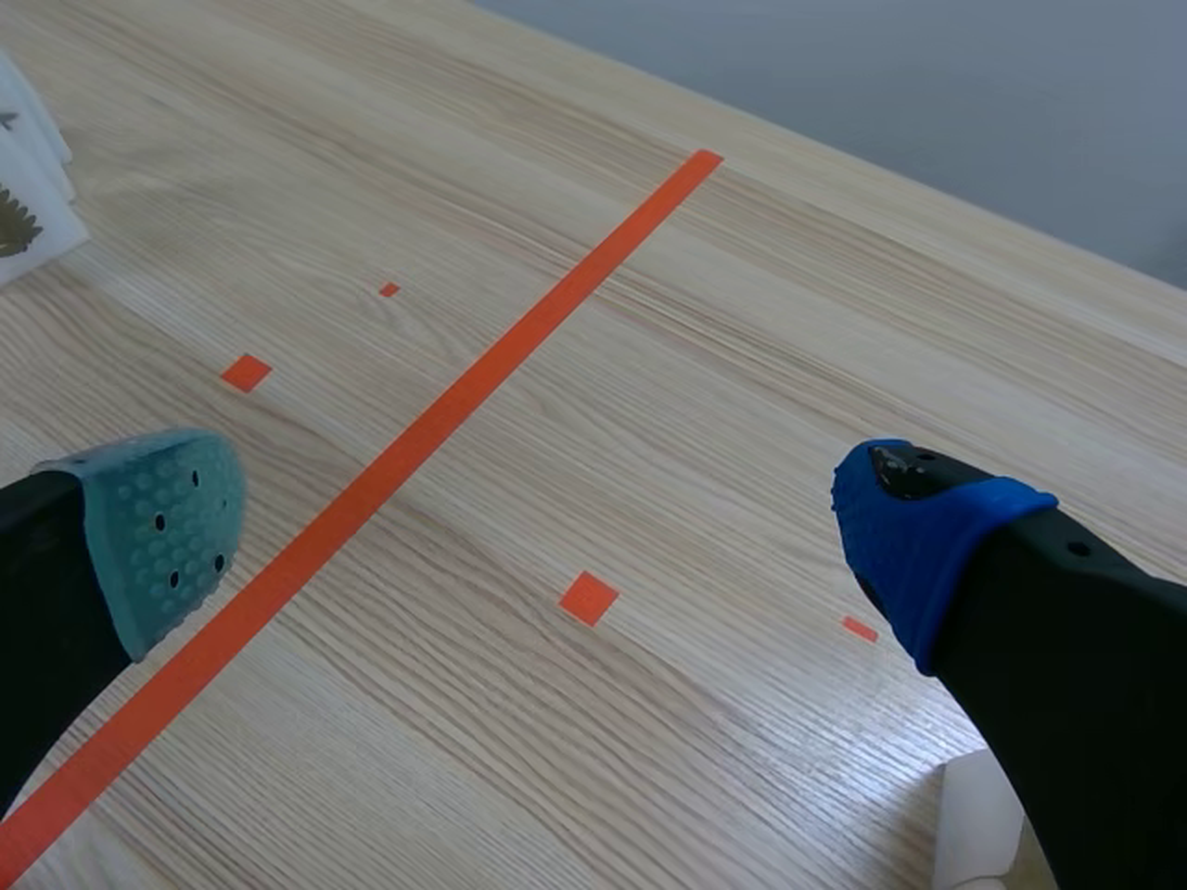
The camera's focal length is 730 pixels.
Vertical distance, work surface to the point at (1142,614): 0.242 m.
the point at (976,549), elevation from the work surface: 0.226 m.
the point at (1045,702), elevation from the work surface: 0.225 m.
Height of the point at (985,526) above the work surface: 0.229 m.
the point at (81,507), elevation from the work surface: 0.225 m.
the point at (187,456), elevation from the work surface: 0.215 m.
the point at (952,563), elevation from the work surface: 0.222 m.
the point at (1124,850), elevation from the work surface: 0.227 m.
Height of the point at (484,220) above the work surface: 0.000 m.
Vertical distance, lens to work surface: 0.300 m.
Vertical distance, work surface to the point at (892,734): 0.000 m.
